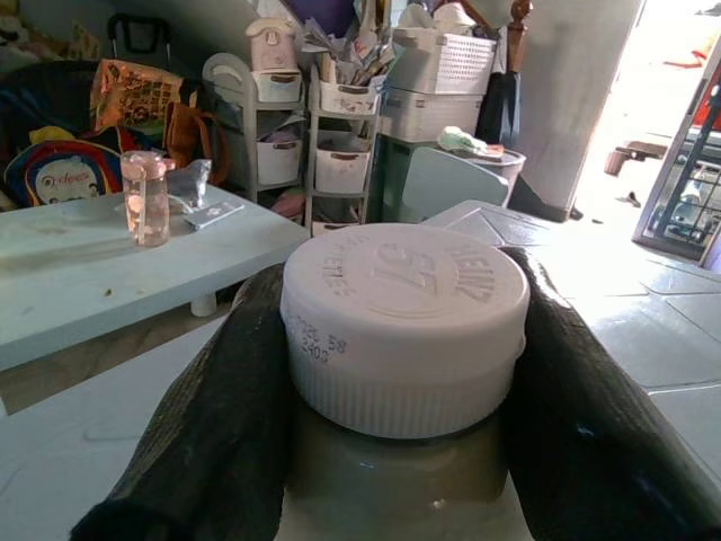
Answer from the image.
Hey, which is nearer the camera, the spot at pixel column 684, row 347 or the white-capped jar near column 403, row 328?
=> white-capped jar near column 403, row 328
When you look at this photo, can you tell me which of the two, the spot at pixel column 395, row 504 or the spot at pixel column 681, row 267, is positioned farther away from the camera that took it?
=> spot at pixel column 681, row 267
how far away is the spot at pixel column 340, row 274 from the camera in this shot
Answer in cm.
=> 6.7
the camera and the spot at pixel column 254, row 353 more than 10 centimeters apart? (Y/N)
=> N
